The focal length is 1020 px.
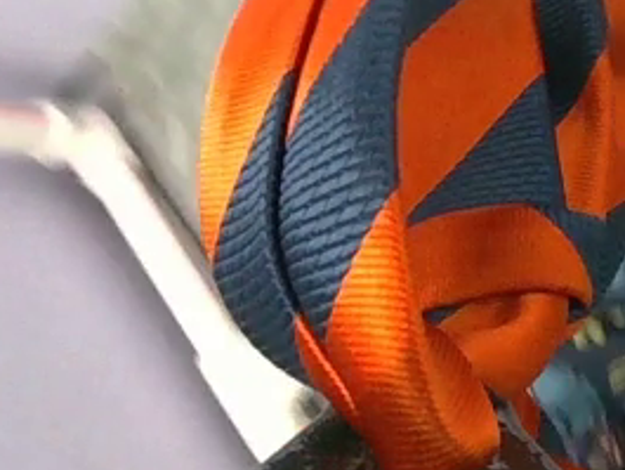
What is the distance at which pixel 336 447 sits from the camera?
0.100m

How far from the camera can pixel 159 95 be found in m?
0.607

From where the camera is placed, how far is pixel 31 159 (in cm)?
60.2

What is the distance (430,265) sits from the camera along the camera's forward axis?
0.113 meters

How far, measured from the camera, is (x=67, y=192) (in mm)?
616

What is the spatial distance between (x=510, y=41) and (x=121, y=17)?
1.689ft

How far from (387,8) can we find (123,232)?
509 mm

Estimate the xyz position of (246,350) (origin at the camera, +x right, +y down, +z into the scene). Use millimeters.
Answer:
(-32, 61, 546)

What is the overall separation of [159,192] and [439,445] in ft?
1.720

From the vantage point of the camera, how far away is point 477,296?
4.64 inches

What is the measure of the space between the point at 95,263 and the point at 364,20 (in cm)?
50.5

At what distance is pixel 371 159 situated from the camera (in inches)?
3.63

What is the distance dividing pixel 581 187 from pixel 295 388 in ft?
1.306

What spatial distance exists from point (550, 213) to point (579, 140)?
2.2 centimetres

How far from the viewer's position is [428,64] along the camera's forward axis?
118 mm

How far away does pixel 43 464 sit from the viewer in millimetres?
467

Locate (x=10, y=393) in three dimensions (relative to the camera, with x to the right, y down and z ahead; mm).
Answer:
(-133, 71, 485)

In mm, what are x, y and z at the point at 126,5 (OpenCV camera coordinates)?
(-104, -132, 612)
